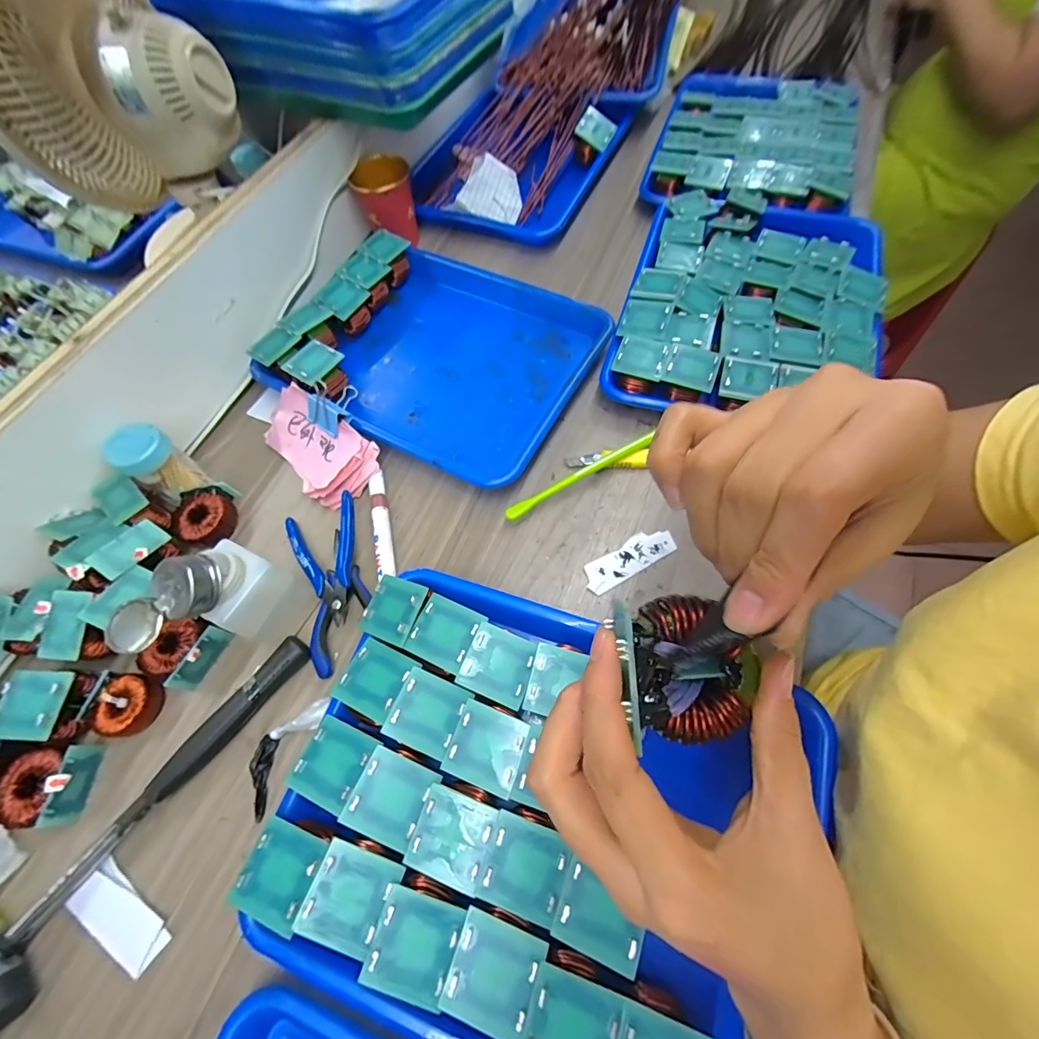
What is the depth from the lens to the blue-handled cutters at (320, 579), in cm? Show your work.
Edge pixels: (347, 492), (342, 616)
Real size across the view ≈ 10.7 cm
Apparent size = sqrt((347 - 342)^2 + (616 - 492)^2) = 124 px
Focal length ≈ 450 px
Distance from the camera = focal length * real size / apparent size = 450 * 10.7 / 124 = 38.8 cm
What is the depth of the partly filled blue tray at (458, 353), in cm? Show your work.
Edge pixels: (340, 335), (550, 431)
Real size across the view ≈ 24.1 cm
Apparent size = sqrt((550 - 340)^2 + (431 - 335)^2) = 231 px
Distance from the camera = focal length * real size / apparent size = 450 * 24.1 / 231 = 46.9 cm
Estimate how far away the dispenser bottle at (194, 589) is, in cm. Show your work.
Edge pixels: (109, 619), (308, 595)
Real size across the view ≈ 14.5 cm
Apparent size = sqrt((308 - 109)^2 + (619 - 595)^2) = 200 px
Distance from the camera = focal length * real size / apparent size = 450 * 14.5 / 200 = 32.6 cm
